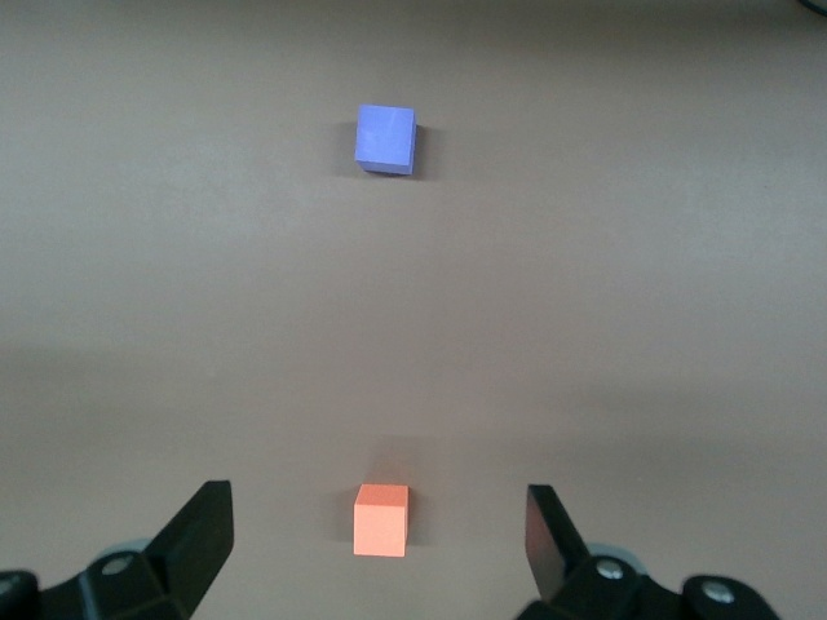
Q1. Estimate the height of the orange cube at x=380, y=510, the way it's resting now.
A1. I'd say 5.4 centimetres.

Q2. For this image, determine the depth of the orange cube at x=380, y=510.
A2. The depth is 59.1 centimetres.

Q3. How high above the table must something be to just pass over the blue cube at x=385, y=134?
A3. It reaches 6.0 centimetres.

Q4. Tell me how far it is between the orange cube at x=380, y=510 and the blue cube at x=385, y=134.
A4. Somewhere around 43.1 centimetres.

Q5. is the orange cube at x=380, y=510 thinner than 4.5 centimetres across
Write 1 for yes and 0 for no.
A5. 0

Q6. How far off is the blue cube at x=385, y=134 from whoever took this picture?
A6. Looks like 54.1 centimetres.

